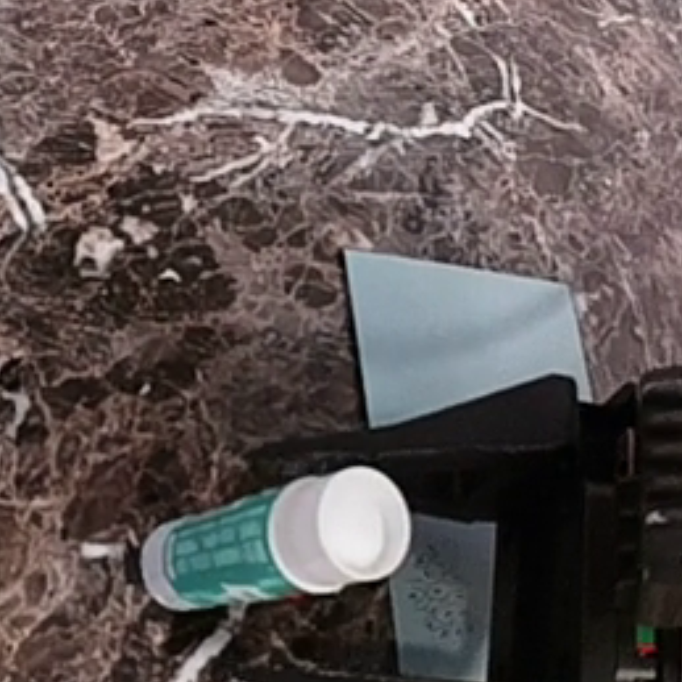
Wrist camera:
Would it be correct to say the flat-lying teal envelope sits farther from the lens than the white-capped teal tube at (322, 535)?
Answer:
yes
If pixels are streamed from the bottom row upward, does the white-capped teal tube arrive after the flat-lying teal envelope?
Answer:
no
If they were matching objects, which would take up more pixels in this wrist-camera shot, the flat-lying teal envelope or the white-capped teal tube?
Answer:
the white-capped teal tube
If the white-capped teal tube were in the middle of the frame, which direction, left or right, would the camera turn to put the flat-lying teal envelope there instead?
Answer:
right
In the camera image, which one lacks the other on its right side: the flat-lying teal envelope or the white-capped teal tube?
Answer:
the flat-lying teal envelope
